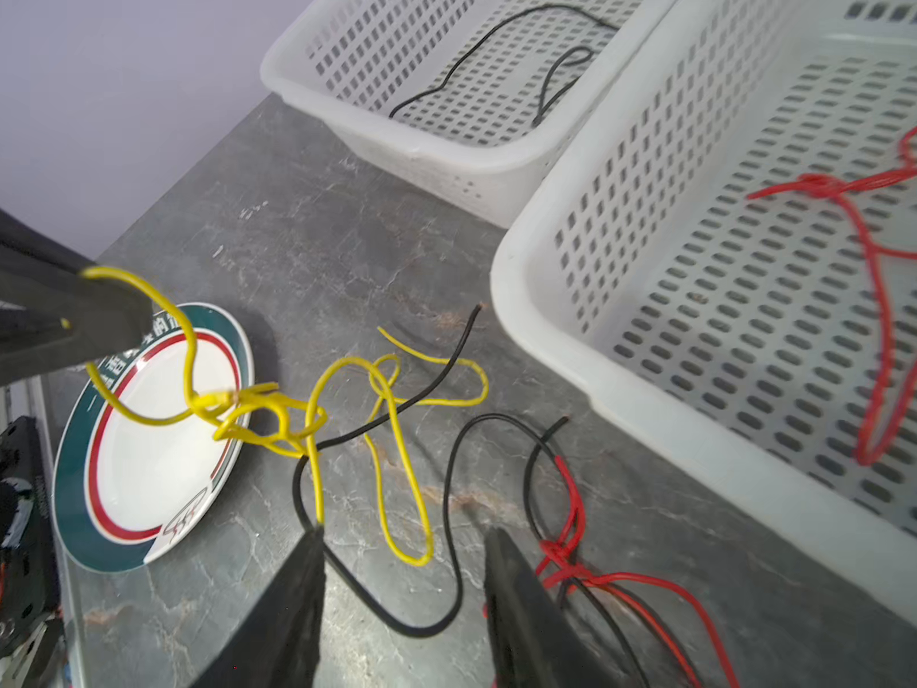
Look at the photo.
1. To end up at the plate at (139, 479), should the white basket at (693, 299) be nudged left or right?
Left.
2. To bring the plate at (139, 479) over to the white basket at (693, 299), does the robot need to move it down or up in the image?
Up.
